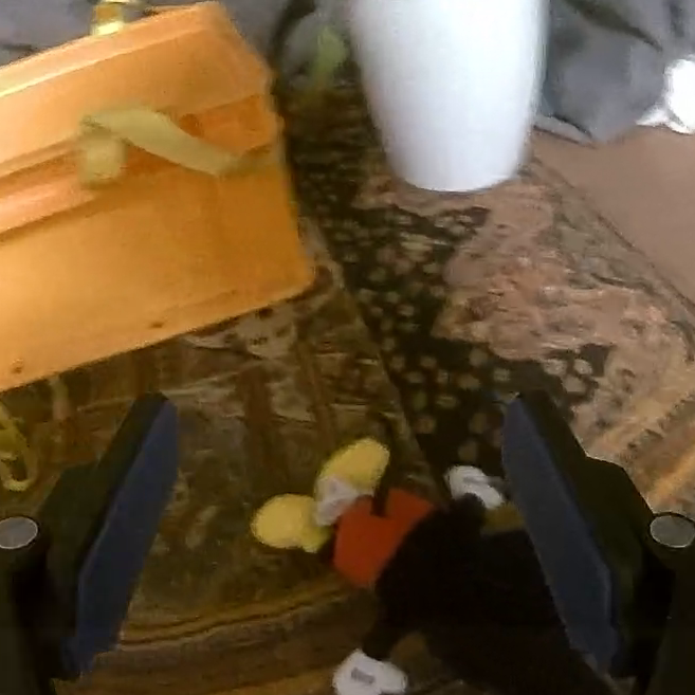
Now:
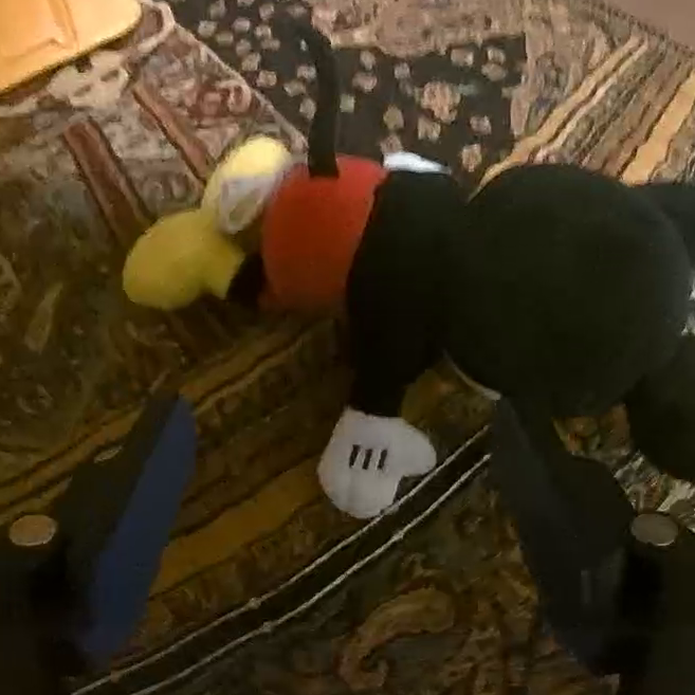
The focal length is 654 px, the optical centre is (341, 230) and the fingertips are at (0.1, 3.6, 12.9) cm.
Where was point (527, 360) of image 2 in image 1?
[471, 655]
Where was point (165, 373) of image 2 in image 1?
[266, 588]
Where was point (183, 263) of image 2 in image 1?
[287, 533]
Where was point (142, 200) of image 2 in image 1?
[282, 456]
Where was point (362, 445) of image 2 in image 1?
[360, 670]
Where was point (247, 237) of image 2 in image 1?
[328, 529]
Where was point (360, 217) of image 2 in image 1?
[394, 545]
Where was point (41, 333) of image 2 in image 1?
[196, 537]
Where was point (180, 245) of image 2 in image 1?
[290, 519]
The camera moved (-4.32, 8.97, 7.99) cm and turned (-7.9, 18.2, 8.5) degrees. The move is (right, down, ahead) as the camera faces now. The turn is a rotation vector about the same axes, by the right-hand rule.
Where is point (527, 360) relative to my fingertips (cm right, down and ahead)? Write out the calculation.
Same point in image 1: (471, 655)
Lens distortion: too large to triangulate
Estimated depth ~ 13.5 cm
Right of the camera ~ 4.0 cm
Down from the camera ~ 2.8 cm
Offset = (right, down, depth) - fingertips = (4.0, 2.8, 13.5) - (0.1, 3.6, 12.9) = (3.9, -0.8, 0.6) cm
Between the fingers? maybe
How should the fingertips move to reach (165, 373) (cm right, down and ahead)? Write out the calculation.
Same point in image 1: (266, 588)
Lens distortion: too large to triangulate
Estimated depth ~ 17.1 cm
Right of the camera ~ -4.8 cm
Down from the camera ~ 3.9 cm
Offset = (right, down, depth) - fingertips = (-4.8, 3.9, 17.1) - (0.1, 3.6, 12.9) = (-4.9, 0.3, 4.2) cm
Between the fingers? no
